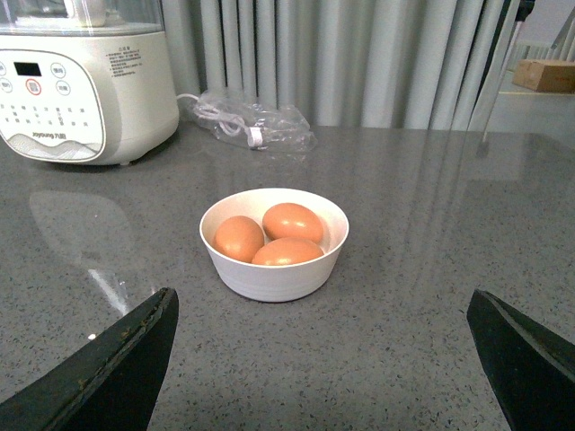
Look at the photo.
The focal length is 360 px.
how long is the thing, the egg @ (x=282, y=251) about 4.9 centimetres
